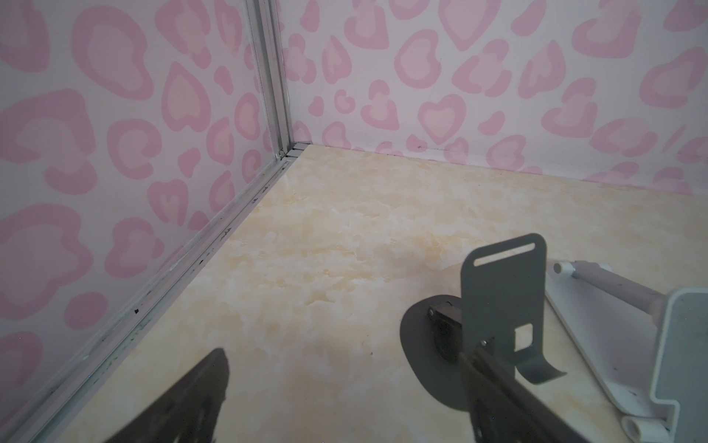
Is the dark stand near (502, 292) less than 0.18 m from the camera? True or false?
True
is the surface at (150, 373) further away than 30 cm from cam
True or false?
False
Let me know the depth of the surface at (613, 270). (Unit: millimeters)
253
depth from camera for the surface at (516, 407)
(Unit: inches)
2.6
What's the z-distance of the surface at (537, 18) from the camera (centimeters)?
31.4
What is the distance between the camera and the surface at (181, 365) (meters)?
0.193
